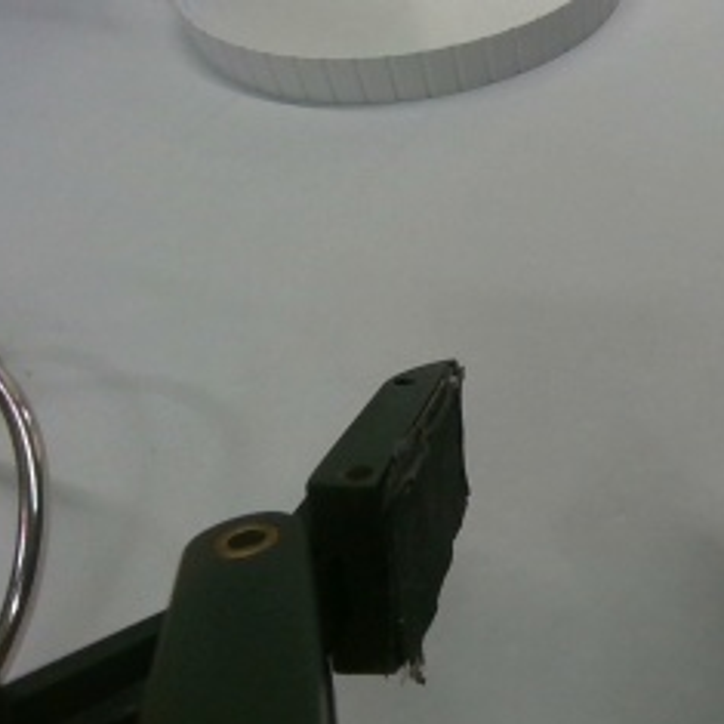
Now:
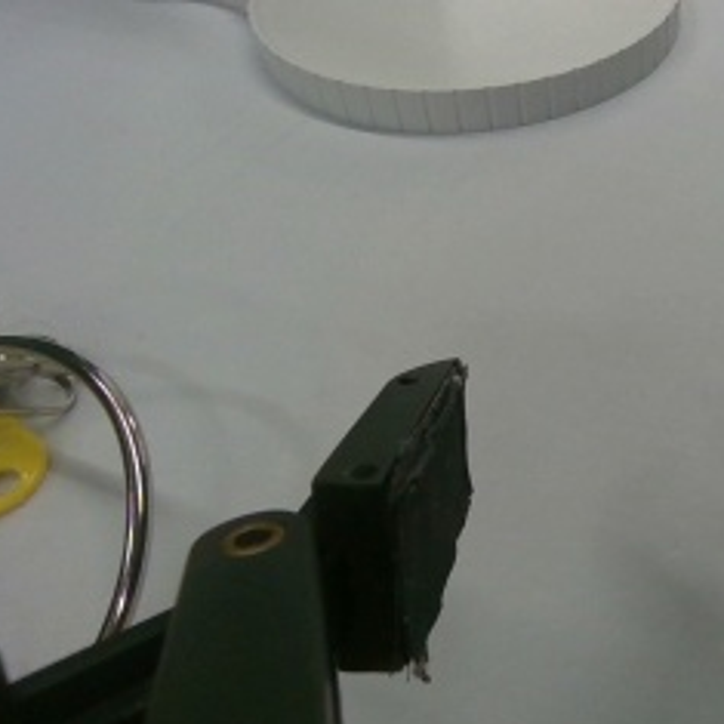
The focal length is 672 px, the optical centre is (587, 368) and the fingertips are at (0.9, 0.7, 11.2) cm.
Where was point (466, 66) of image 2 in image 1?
[399, 29]
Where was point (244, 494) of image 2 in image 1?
[170, 483]
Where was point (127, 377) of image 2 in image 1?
[45, 370]
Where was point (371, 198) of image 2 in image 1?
[305, 175]
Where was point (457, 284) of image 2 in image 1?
[402, 262]
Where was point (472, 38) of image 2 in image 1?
[406, 2]
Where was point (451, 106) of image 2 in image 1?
[385, 73]
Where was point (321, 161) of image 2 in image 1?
[253, 139]
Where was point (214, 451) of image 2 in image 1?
[137, 442]
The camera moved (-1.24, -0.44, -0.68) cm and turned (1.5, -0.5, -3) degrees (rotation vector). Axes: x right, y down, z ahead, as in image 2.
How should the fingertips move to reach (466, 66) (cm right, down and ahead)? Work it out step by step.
In image 1: (399, 29)
Lens distortion: small
With the camera's turn undone = (399, 29) rotated by (-1.5, 0.5, 3) degrees = (425, 42)
Parallax in x = 425 - 466 = -41 px
Pixels from centre = 425 - 587 = -162 px
Depth = (focal length * move right - pixels from centre * move ahead) / parallax = (672 * (-1.24) - (-162) * (-0.68)) / (-41) = (-833.28 - 110.16) / (-41) = -943.44 / (-41) = 23.0 cm
Right of the camera = (x - centre x) * depth / focal length = (466 - 587) * 23.0 / 672 = -4.1 cm
Down from the camera = (y - centre y) * depth / focal length = (66 - 368) * 23.0 / 672 = -10.3 cm
From the fingertips = (right, down, depth) - fingertips = (-4.1, -10.3, 23.0) - (0.9, 0.7, 11.2) = (-5.0, -11.0, 11.8) cm
Between the fingers? no
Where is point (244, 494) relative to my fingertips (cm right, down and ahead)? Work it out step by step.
In image 1: (170, 483)
Lens distortion: small
With the camera's turn undone = (170, 483) rotated by (-1.5, 0.5, 3) degrees = (170, 479)
Parallax in x = 170 - 244 = -74 px
Pixels from centre = 170 - 587 = -417 px
Depth = (focal length * move right - pixels from centre * move ahead) / parallax = (672 * (-1.24) - (-417) * (-0.68)) / (-74) = (-833.28 - 283.56) / (-74) = -1116.84 / (-74) = 15.1 cm
Right of the camera = (x - centre x) * depth / focal length = (244 - 587) * 15.1 / 672 = -7.7 cm
Down from the camera = (y - centre y) * depth / focal length = (494 - 368) * 15.1 / 672 = 2.8 cm
From the fingertips = (right, down, depth) - fingertips = (-7.7, 2.8, 15.1) - (0.9, 0.7, 11.2) = (-8.6, 2.1, 3.9) cm
Between the fingers? no
